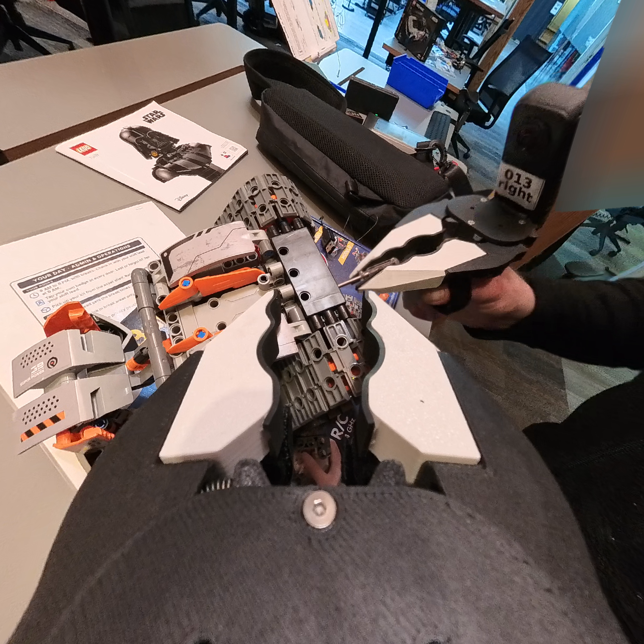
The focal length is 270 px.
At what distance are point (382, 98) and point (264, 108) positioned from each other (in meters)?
0.389

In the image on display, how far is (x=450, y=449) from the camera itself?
6.3 cm

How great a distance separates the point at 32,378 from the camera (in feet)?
0.474

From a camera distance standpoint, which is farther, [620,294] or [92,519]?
[620,294]

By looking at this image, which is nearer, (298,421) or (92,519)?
(92,519)

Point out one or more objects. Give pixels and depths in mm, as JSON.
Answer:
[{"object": "white booklet", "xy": [153, 153], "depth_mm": 406}, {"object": "black bag", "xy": [348, 150], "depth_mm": 409}, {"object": "printed sheet", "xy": [87, 271], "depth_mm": 294}, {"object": "grey table", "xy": [104, 80], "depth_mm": 457}]

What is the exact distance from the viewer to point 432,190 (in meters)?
0.413

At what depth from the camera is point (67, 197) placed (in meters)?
0.331

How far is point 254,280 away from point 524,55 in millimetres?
3983

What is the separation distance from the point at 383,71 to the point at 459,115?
1.717ft

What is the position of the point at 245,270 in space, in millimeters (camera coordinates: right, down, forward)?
(-44, -29, 154)

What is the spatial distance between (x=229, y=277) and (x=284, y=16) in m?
1.023

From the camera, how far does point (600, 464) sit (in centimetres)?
21.8

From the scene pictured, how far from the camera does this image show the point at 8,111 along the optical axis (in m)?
0.366

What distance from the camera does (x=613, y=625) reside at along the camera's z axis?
4.0 centimetres

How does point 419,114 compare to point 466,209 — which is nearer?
point 466,209

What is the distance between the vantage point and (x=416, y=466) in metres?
0.062

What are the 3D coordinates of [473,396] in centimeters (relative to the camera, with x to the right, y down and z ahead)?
(4.3, 2.1, 7.6)
